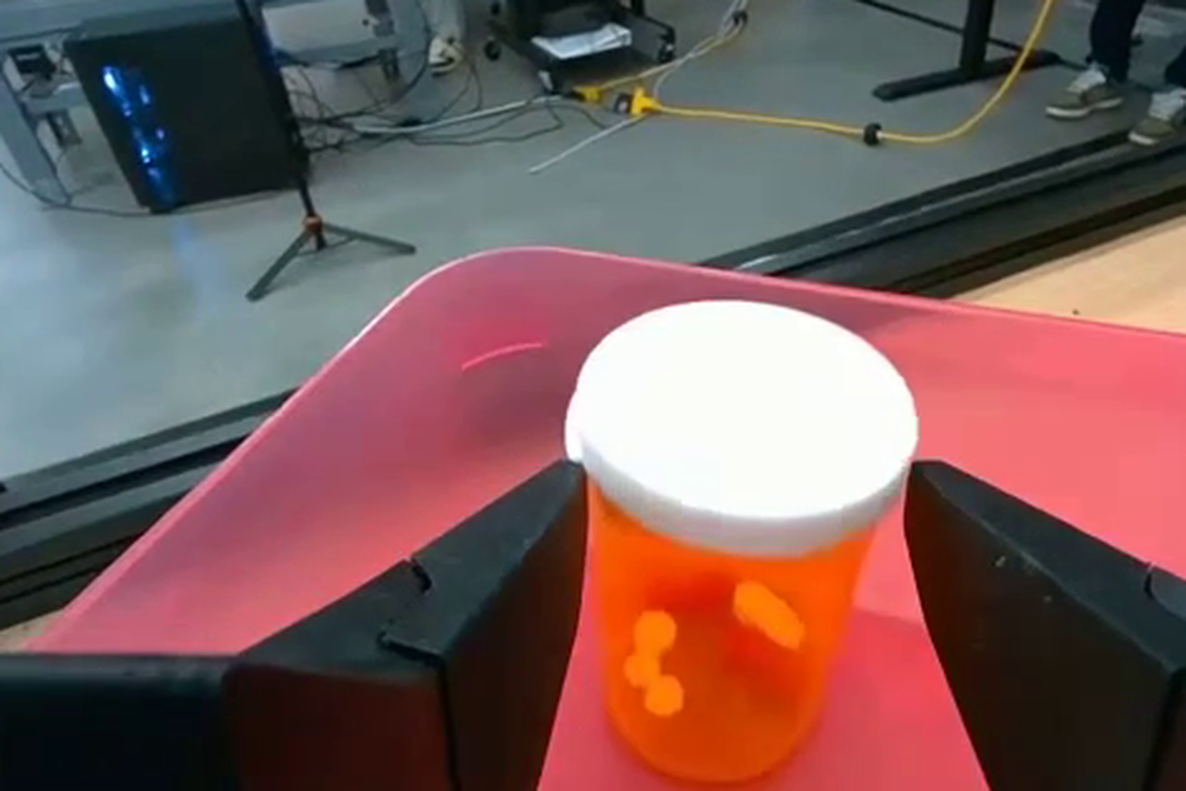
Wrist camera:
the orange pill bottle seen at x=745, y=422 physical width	3.6 cm
